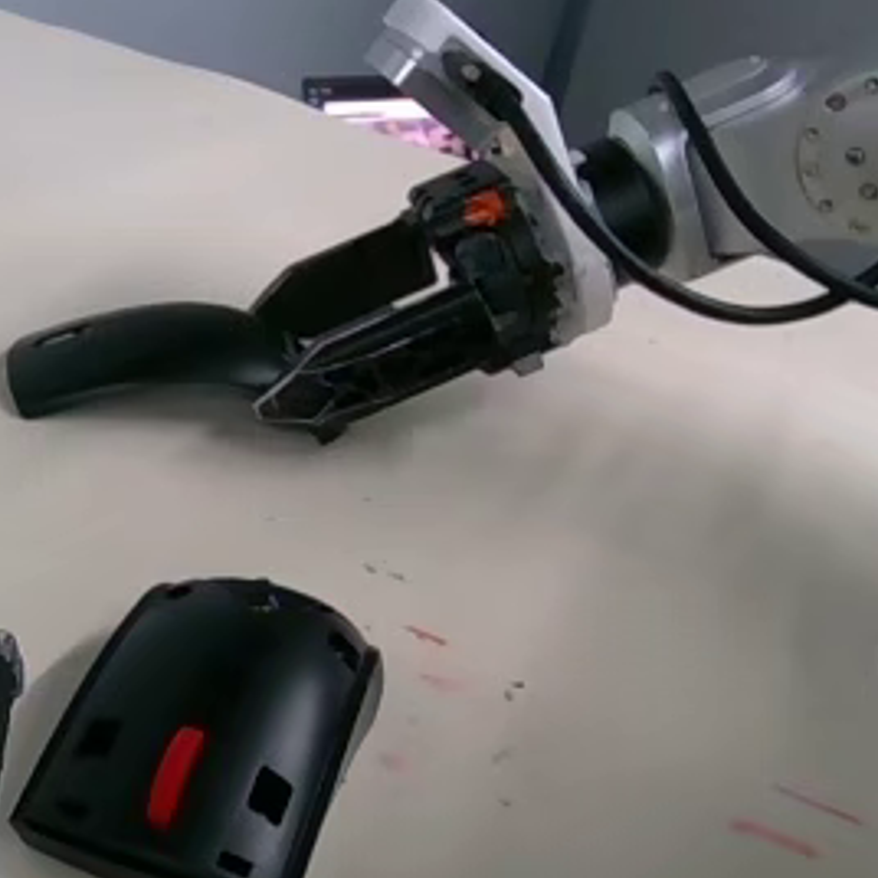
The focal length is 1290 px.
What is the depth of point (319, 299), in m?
0.427
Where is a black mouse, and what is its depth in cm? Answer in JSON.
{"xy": [198, 751], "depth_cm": 25.3}
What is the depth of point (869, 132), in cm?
38.1
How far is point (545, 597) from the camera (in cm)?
36.9
